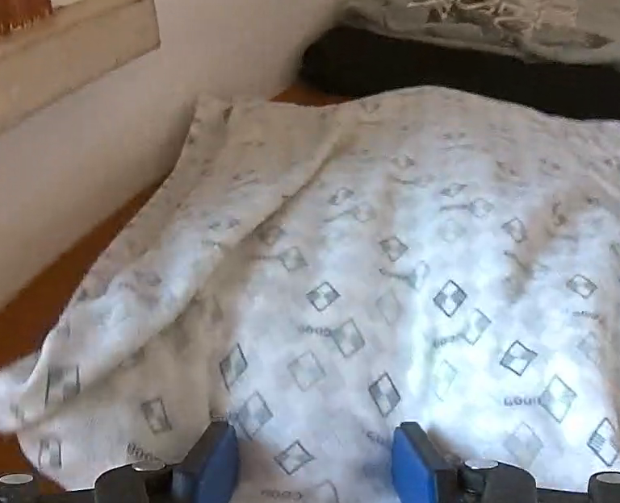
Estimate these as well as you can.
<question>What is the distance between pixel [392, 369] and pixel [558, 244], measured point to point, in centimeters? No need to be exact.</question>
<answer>7 centimeters</answer>
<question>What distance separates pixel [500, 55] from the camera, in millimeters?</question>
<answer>423 millimeters</answer>
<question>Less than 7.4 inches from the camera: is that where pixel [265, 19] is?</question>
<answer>No</answer>
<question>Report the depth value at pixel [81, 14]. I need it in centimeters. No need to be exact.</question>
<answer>21 centimeters</answer>
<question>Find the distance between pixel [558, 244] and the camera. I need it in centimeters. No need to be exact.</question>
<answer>19 centimeters</answer>
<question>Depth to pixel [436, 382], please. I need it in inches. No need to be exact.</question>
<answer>6 inches</answer>
